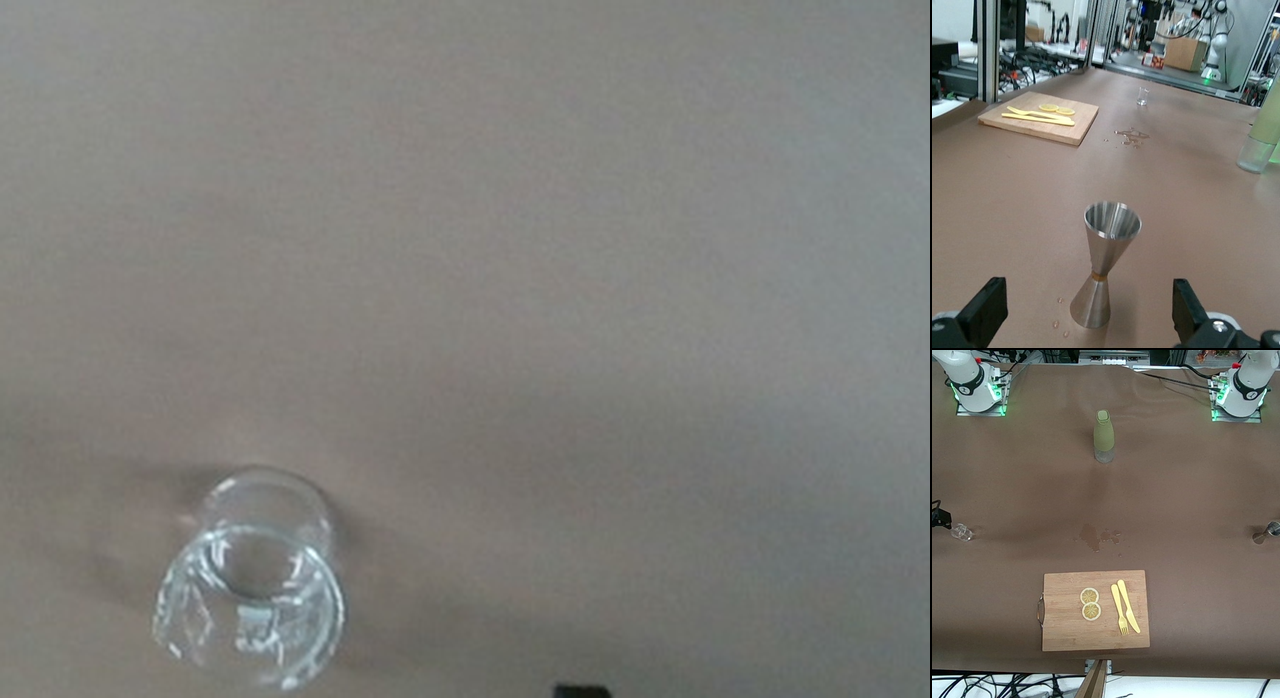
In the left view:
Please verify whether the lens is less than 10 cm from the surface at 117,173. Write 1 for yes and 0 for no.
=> 0
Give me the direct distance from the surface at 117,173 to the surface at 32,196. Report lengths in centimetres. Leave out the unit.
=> 2.7
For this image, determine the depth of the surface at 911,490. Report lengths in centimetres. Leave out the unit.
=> 35.8
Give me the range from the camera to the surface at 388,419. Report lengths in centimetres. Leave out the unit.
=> 33.7
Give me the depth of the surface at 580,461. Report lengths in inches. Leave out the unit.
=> 13.6
